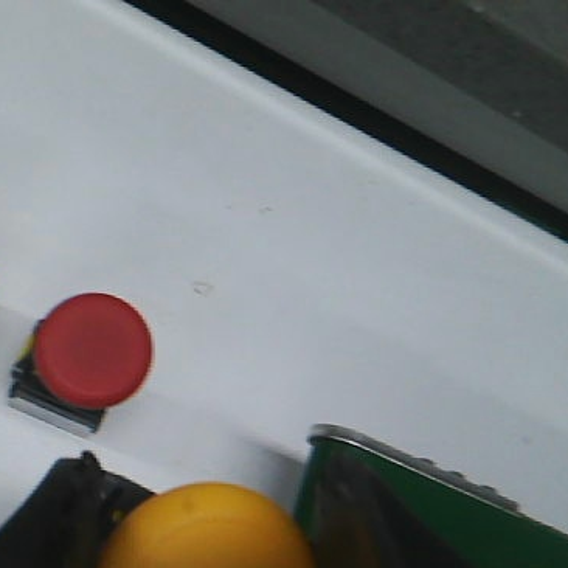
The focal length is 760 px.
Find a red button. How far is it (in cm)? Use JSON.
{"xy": [93, 340], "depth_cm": 24.3}
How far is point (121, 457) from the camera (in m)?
0.312
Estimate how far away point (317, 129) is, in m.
0.383
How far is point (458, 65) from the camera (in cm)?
33.2
